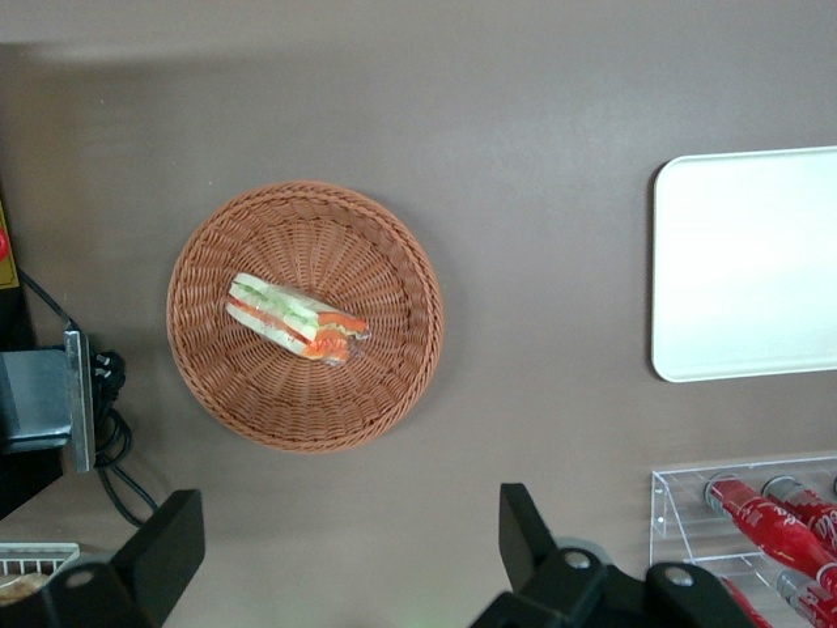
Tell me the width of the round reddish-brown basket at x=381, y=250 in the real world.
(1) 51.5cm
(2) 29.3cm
(2)
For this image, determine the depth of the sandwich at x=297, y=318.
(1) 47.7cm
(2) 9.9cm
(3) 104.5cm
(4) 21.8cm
(1)
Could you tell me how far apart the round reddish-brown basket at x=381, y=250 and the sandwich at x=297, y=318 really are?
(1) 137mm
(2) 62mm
(1)
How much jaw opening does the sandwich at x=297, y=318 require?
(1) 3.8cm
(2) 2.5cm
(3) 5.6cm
(3)
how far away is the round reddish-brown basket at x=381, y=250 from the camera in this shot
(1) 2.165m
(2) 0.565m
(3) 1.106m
(2)
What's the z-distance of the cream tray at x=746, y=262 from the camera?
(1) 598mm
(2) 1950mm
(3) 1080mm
(1)
